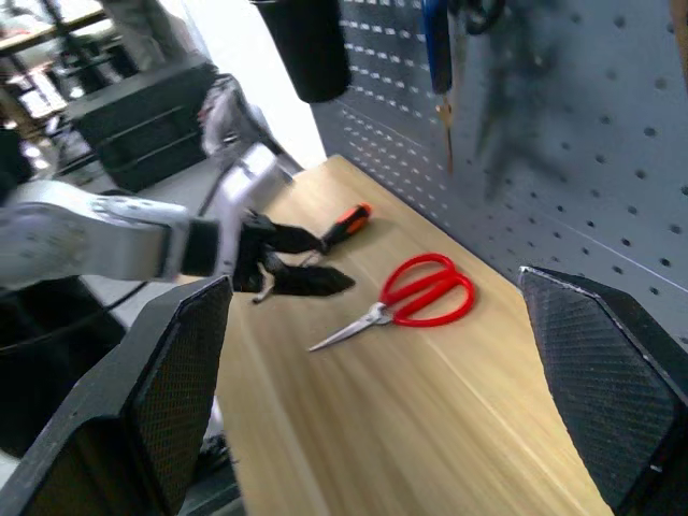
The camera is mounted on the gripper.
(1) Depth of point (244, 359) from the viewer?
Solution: It's roughly 426mm from the lens.
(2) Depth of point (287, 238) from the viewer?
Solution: It's roughly 423mm from the lens.
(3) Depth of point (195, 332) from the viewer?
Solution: It's roughly 78mm from the lens.
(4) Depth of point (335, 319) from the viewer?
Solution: It's roughly 425mm from the lens.
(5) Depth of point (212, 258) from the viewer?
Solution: It's roughly 348mm from the lens.
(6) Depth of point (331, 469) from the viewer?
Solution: It's roughly 319mm from the lens.
